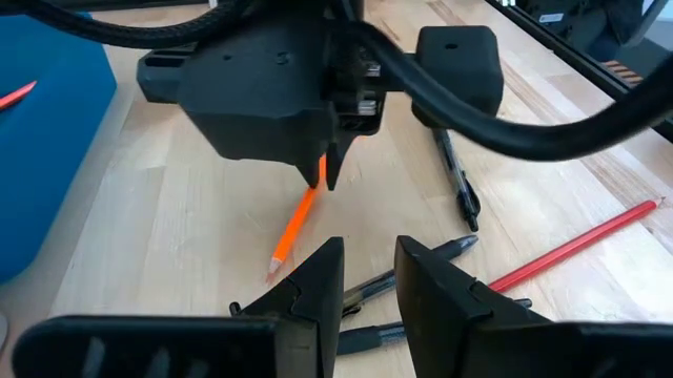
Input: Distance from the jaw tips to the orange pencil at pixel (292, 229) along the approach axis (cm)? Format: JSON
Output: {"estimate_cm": 10}
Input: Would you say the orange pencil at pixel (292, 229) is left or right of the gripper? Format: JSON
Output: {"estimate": "left"}
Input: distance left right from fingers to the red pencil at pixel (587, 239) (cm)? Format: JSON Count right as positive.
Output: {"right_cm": 15}
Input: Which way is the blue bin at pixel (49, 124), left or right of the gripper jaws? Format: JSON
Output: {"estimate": "left"}
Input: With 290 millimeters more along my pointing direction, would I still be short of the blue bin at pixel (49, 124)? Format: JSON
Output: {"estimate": false}
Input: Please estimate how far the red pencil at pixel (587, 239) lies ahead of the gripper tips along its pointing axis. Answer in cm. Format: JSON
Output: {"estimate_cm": 10}
